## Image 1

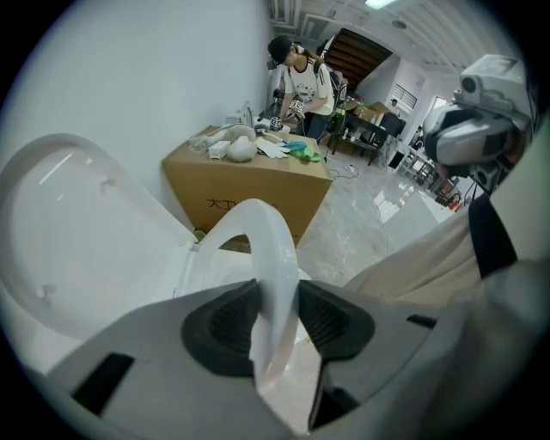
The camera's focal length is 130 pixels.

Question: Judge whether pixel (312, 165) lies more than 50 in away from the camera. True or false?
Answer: false

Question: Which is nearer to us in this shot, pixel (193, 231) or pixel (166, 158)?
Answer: pixel (166, 158)

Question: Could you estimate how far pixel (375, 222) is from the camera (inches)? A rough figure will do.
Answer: 51 in

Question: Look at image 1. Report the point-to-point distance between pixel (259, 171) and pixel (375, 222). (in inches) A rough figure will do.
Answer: 58 in

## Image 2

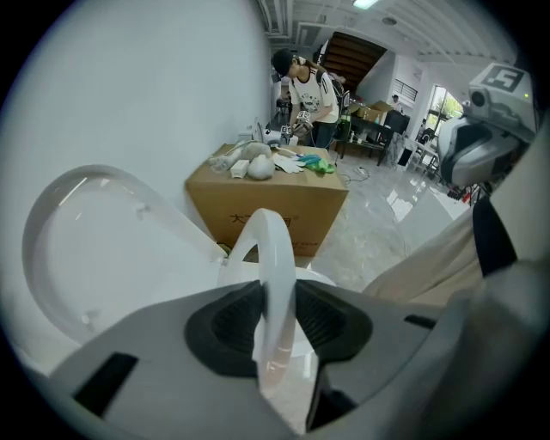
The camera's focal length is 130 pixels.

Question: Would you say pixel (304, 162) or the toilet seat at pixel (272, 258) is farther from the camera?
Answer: pixel (304, 162)

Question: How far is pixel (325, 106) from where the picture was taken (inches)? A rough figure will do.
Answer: 36 in

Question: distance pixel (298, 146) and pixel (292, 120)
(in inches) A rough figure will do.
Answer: 18 in

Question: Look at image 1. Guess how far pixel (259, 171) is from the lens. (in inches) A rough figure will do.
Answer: 19 in

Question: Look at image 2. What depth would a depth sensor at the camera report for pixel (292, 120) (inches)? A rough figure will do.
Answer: 42 in

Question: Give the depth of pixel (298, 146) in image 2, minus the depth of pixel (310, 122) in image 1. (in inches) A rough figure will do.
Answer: -8 in

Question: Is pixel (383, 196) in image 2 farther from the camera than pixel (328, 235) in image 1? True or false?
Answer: true

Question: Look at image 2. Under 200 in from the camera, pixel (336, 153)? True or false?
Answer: true

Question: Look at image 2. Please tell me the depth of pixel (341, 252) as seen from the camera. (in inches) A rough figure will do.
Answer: 40 in

